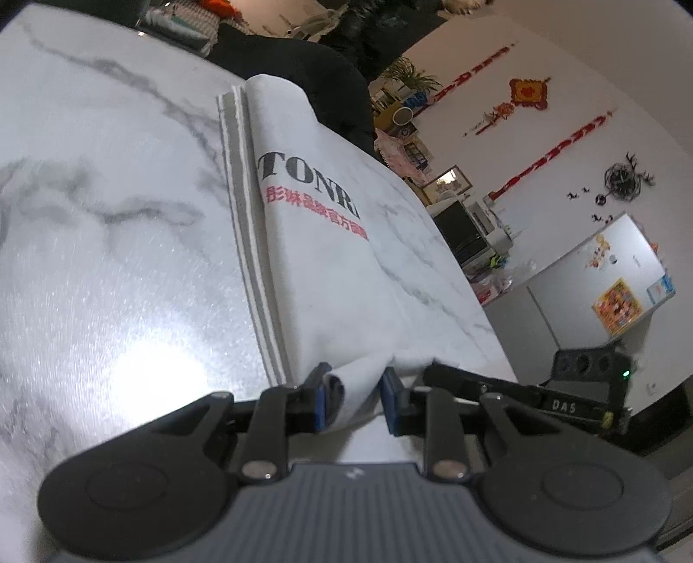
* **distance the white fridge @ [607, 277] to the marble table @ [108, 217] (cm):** 198
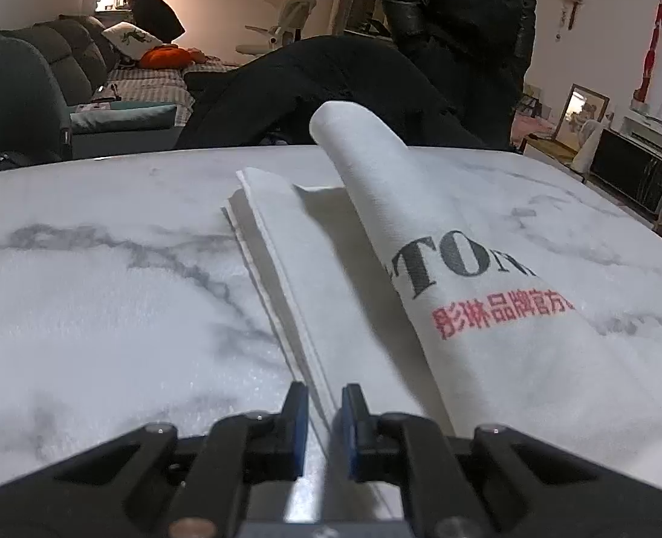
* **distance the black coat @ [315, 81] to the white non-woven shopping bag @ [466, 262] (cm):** 69
